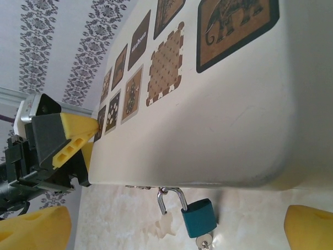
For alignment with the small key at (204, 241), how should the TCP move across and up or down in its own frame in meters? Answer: Slide 0.024 metres right and 0.094 metres down.
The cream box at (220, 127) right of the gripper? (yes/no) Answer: yes
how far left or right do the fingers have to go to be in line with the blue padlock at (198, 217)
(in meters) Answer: Should be 0.017 metres right.
